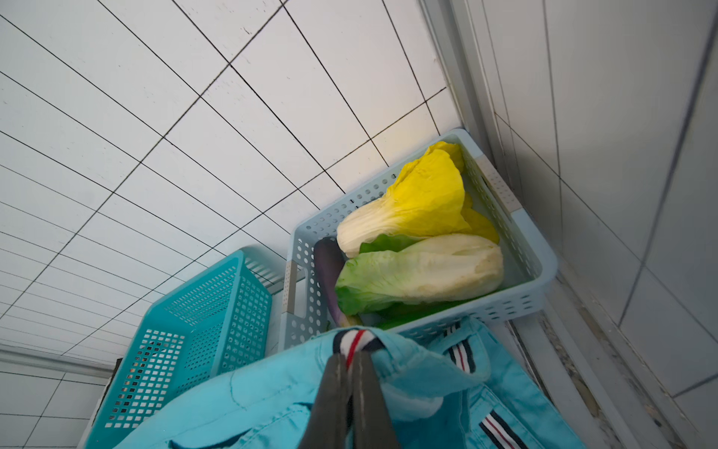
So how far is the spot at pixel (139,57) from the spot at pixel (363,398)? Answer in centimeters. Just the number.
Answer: 35.3
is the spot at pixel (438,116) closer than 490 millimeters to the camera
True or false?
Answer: True
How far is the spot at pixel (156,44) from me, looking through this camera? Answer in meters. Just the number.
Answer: 0.249
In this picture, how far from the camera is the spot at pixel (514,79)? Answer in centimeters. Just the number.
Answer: 20.9
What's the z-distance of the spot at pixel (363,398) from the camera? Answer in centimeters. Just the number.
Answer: 6.9
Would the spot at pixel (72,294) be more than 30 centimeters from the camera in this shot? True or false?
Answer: True
